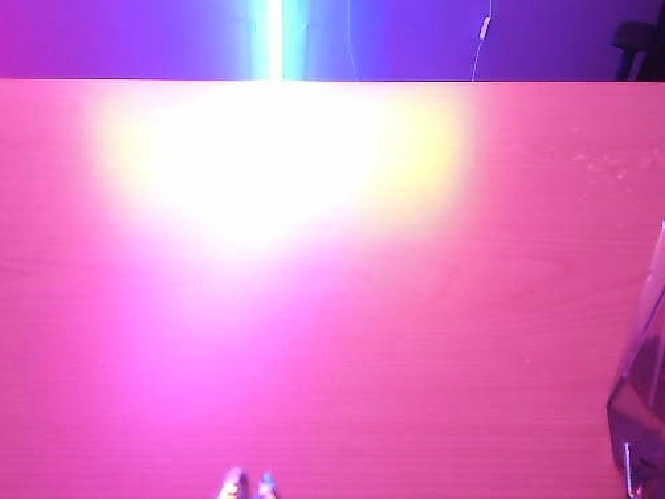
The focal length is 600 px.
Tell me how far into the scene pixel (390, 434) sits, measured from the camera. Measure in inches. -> 10.6 inches
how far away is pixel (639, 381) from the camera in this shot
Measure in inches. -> 9.2 inches
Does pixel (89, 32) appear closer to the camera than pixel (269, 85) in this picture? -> Nope
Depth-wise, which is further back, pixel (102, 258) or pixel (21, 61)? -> Pixel (21, 61)
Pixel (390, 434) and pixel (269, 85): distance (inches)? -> 19.5 inches
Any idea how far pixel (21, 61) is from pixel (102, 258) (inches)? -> 63.1 inches
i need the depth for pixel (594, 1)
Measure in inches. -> 67.6 inches
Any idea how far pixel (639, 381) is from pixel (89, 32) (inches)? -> 69.4 inches
